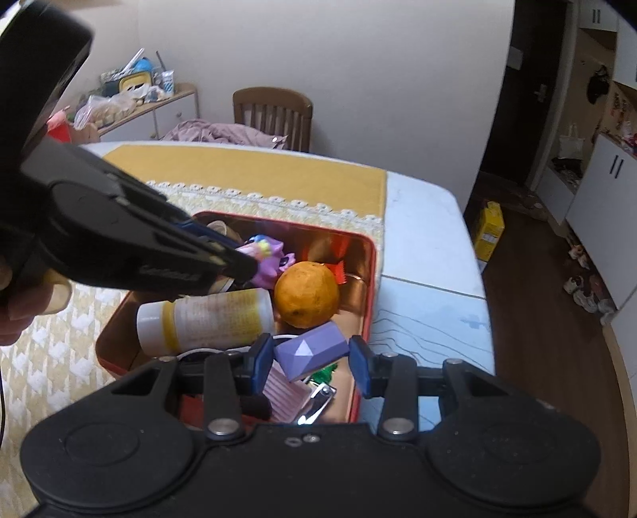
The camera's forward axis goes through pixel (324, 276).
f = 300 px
> pos of the white lid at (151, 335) relative to cam, x forward, y left, z up, in inches
7.6, 4.7, -1.8
